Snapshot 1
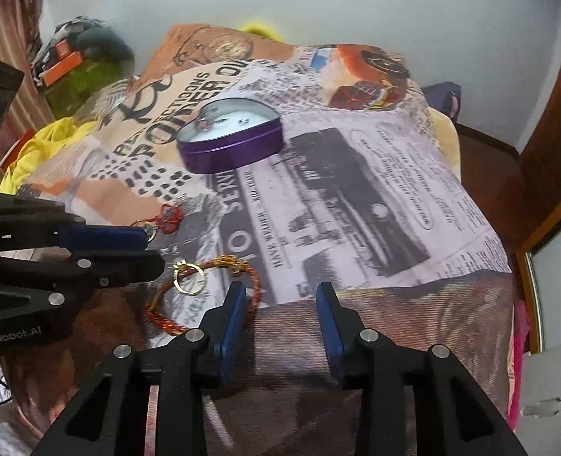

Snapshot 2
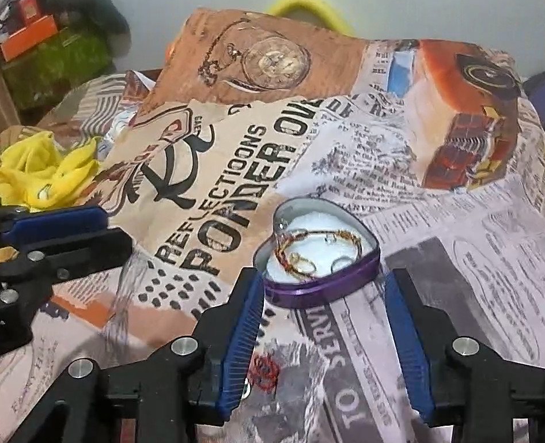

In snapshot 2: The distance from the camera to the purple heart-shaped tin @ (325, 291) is 268 millimetres.
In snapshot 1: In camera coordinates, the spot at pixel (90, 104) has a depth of 795 millimetres.
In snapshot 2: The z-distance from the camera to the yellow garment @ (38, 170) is 617 millimetres.
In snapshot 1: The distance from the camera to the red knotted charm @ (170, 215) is 175 millimetres.
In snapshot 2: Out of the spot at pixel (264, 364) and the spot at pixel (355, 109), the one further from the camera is the spot at pixel (355, 109).
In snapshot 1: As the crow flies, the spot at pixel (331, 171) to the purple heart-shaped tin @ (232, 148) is 86 millimetres.
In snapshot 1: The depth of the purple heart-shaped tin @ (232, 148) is 198 millimetres.
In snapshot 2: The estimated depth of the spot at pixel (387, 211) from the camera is 334 millimetres.
